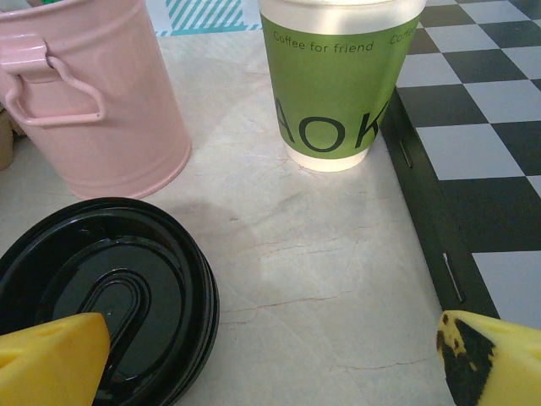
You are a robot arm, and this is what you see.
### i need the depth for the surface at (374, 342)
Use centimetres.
approximately 15.1 centimeters

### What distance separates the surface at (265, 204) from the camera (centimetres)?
approximately 20.7 centimeters

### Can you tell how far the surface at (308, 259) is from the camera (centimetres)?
approximately 18.1 centimeters

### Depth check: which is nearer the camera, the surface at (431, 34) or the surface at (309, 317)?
the surface at (309, 317)

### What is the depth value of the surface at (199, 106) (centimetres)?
approximately 28.1 centimeters

